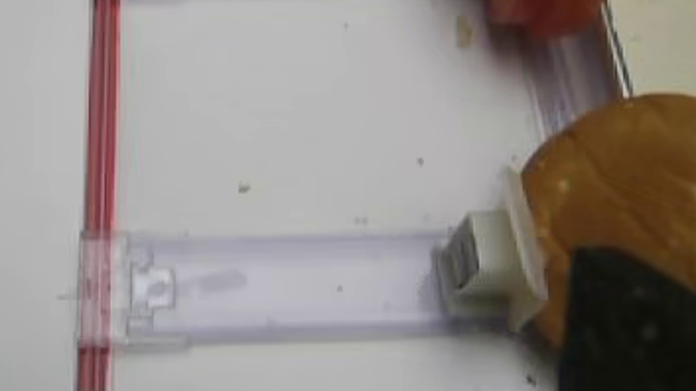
**How far past the fingertips, in the pointing direction, is the red strip at <103, 68>?**
About 243mm

**Which way, and how far, should the hand shift sideways to be centered on the red strip at <103, 68>?**
Left: 39mm

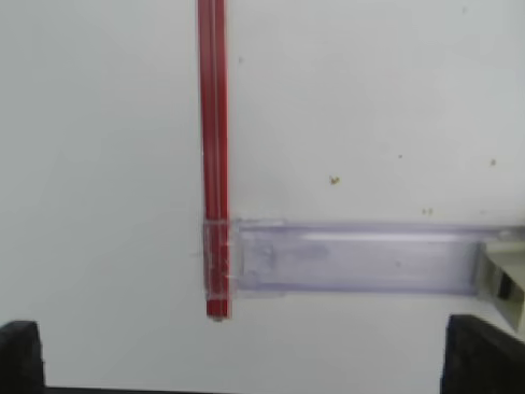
**How far past the fingertips, in the pointing direction, is the red strip?**
About 120mm

**Which way, and how far, should the hand shift sideways to be centered on the red strip?**
Left: 11mm

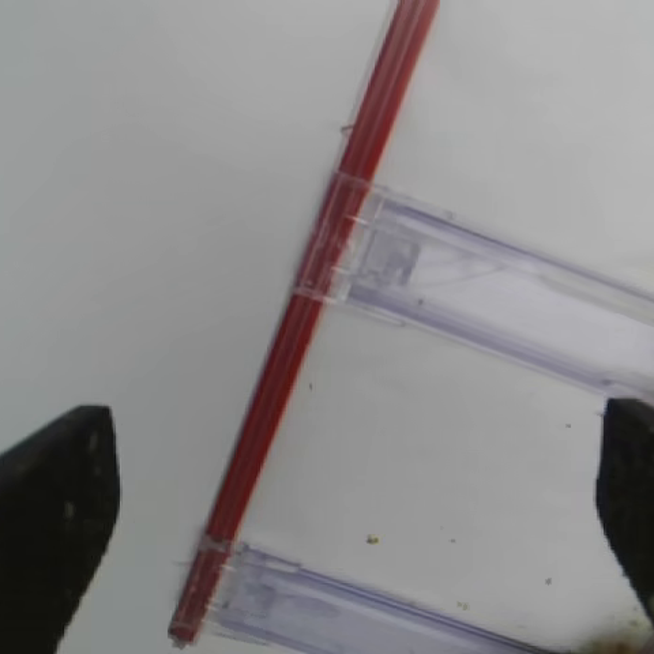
**How far past the fingertips, in the pointing direction, is the red strip?**
About 93mm

**Which way, and how far, should the hand shift sideways to be centered on the red strip?**
Right: 16mm

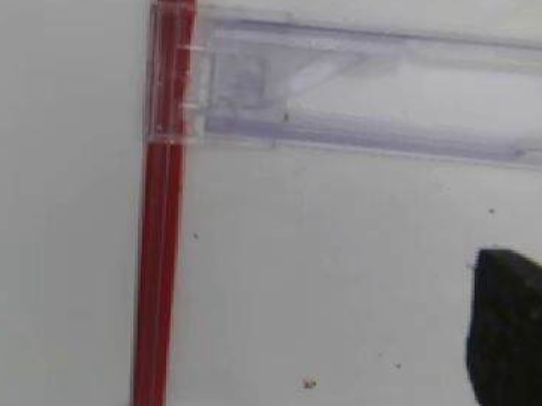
**How far past the fingertips, in the pointing direction, is the red strip?**
About 93mm

**Which way, and how far, should the hand shift sideways to be centered on the red strip?**
Left: 16mm

